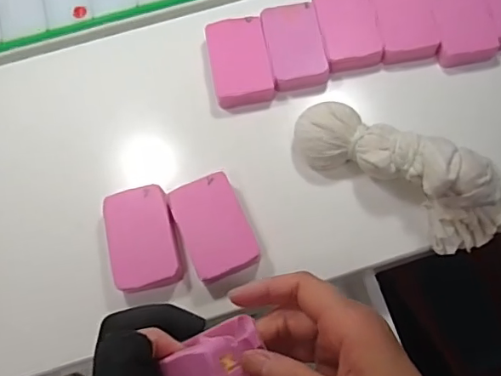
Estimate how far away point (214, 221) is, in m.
0.35
